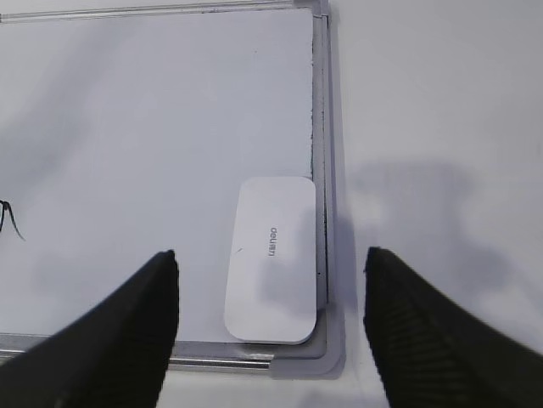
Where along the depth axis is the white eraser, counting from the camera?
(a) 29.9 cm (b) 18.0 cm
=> a
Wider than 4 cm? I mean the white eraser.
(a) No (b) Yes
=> b
